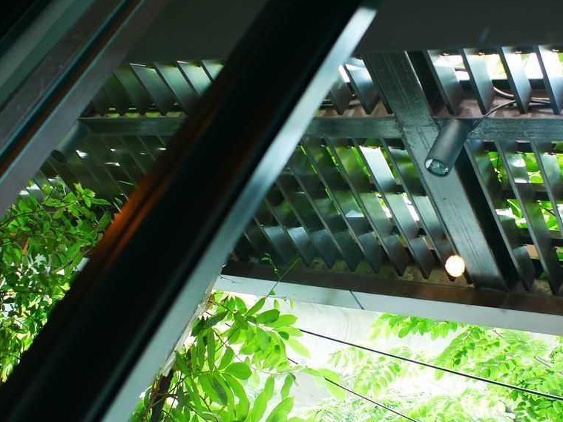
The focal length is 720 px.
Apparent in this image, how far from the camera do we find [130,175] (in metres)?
1.70

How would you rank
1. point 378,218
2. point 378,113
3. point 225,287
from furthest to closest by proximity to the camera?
point 225,287 → point 378,218 → point 378,113

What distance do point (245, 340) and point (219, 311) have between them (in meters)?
0.09

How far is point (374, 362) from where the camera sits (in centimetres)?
545

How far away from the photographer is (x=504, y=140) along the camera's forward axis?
2.02 metres

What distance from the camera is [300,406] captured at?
19.3 feet

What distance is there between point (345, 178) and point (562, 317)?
867 mm

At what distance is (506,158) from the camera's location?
2.09 m

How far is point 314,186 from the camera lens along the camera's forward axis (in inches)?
100

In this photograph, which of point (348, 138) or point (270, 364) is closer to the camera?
point (270, 364)

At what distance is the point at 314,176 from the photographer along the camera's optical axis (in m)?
2.52

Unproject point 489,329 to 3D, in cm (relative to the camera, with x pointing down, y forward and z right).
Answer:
(75, 449, 132)

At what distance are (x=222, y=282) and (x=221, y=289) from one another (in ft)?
0.17

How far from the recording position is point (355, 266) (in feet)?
9.20

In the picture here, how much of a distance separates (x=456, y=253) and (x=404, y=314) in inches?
16.9

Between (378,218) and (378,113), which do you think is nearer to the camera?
(378,113)

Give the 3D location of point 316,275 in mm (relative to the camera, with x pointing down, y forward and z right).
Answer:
(257, 2869, 140)

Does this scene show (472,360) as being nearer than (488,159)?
No

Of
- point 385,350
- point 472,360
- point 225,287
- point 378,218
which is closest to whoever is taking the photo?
point 378,218

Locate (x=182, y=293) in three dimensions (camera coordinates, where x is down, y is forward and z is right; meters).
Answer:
(0.02, 0.21, -0.03)

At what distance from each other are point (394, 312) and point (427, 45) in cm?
179

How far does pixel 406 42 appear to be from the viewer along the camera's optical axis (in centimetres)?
129

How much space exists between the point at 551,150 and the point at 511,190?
0.23 m
